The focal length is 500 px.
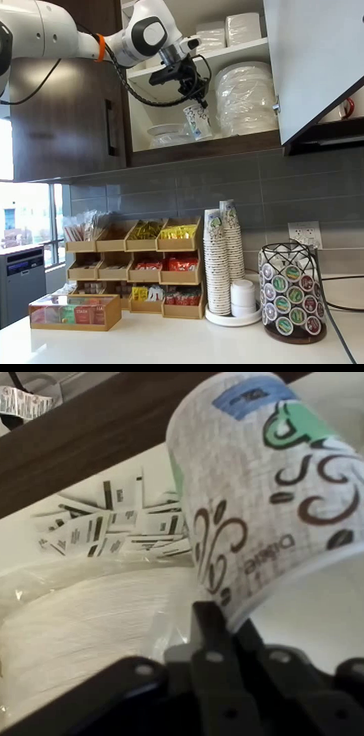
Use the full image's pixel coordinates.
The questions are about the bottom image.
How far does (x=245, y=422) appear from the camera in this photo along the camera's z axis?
0.177 metres

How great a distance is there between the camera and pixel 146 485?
0.905 ft

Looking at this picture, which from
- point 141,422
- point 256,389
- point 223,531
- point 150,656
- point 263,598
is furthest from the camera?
point 150,656

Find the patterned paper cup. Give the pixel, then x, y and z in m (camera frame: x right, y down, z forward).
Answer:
[286, 496], at (0.030, -0.017, 0.152)

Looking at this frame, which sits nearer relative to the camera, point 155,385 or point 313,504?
point 313,504

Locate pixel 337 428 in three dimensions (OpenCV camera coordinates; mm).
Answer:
(71, -58, 248)

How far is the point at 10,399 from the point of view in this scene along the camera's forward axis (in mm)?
709

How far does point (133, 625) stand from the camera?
317mm

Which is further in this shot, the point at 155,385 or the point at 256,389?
the point at 155,385

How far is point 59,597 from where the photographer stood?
334mm

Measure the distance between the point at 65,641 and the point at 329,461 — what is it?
221mm

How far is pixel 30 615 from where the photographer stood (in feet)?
1.114

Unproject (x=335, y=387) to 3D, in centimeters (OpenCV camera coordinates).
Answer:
(6.7, -7.3, 23.6)

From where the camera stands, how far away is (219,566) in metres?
0.159

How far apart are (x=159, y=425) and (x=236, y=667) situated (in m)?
0.164

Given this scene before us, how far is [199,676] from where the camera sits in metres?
0.116

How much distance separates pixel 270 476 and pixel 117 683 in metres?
0.082

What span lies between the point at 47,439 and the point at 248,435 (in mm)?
148
